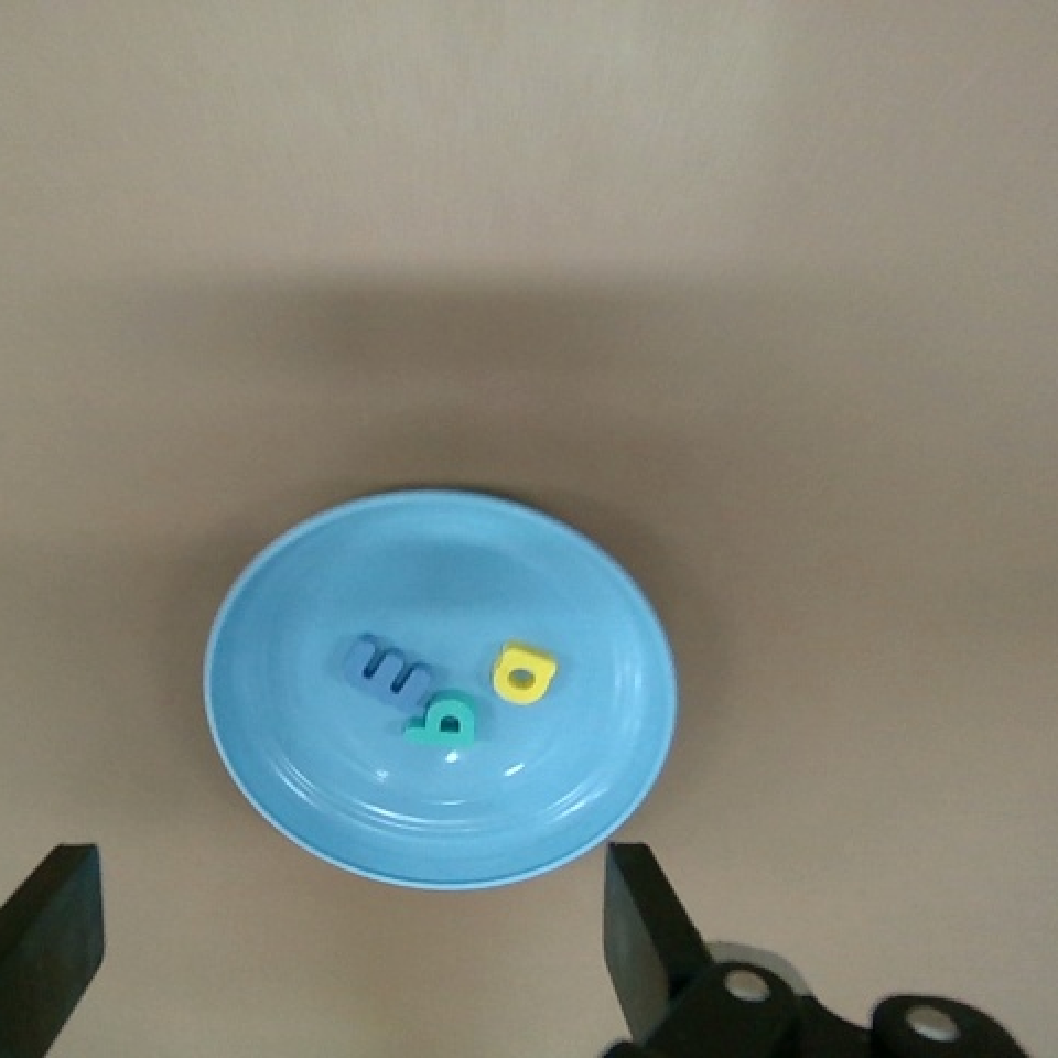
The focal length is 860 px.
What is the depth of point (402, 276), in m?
0.319
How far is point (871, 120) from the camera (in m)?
0.287
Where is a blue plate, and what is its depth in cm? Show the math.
Position in the image: (439, 574)
Edge pixels: (206, 691), (675, 691)
Size in pixels = 675 - 206 = 469 px
True size ≈ 19.7 cm
Depth = focal length * true size / size in pixels = 860 * 19.7 / 469 = 36.1 cm
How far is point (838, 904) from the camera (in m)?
0.420
